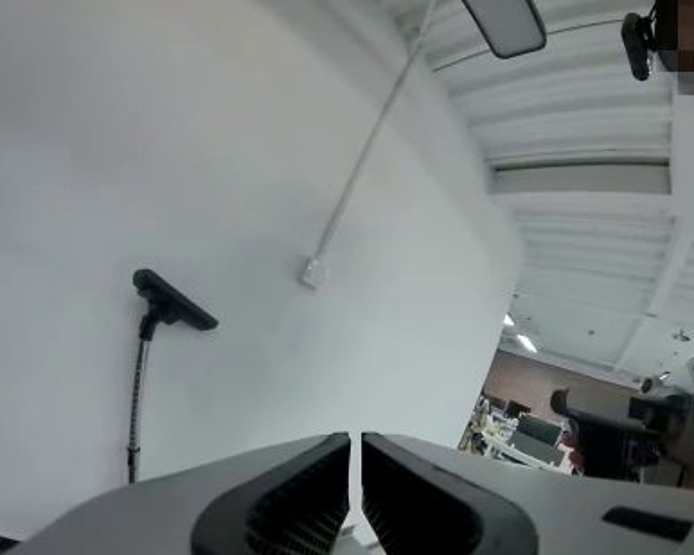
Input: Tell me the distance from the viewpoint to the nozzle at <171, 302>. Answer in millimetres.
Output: ~598 mm
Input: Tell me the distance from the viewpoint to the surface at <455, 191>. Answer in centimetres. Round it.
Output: ~143 cm
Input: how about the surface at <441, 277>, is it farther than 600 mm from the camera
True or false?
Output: true
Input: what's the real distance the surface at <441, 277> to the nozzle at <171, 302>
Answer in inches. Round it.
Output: ~49 in
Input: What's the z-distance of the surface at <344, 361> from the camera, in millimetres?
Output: ~1063 mm
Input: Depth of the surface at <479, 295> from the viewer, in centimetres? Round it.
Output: ~170 cm
